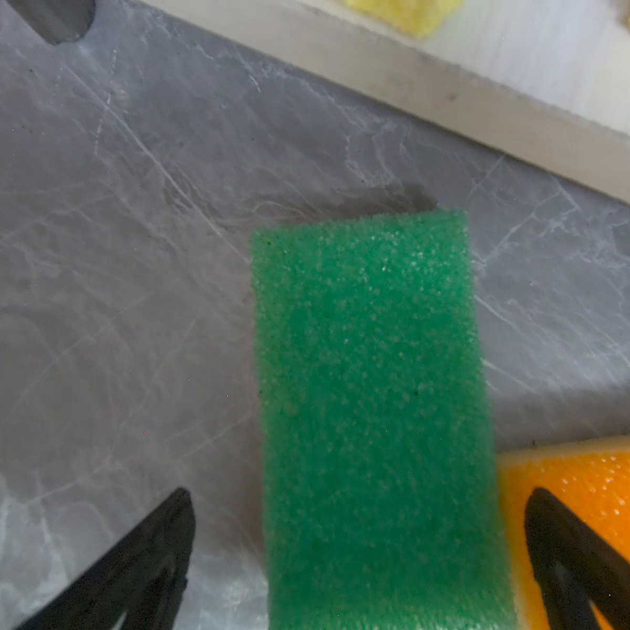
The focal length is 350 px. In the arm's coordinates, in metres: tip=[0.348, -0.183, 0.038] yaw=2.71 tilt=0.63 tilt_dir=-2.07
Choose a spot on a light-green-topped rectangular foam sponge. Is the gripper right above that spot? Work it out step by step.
Light-green-topped rectangular foam sponge: pixel (386, 552)
Where the gripper would land: (357, 505)
Error right in the image ≈ 0.008 m
Error up in the image ≈ -0.012 m
Image right, in the arm's axes = (cos(yaw), sin(yaw)) = (cos(2.71), sin(2.71)) = (-0.908, 0.418)
Image up, in the arm's axes = (-sin(yaw), cos(yaw)) = (-0.418, -0.908)
Move = error right * image right + error up * image up = 0.008 * (-0.908, 0.418) + (-0.012) * (-0.418, -0.908) = (-0.002, 0.014) m
New position = tip + move = (0.348, -0.183) + (-0.002, 0.014) = (0.346, -0.169) m
Distance to move = sqrt((-0.002)^2 + 0.014^2) = 0.014 m
Lined up (within 0.02 m)? 0.014 < 0.02, so yes
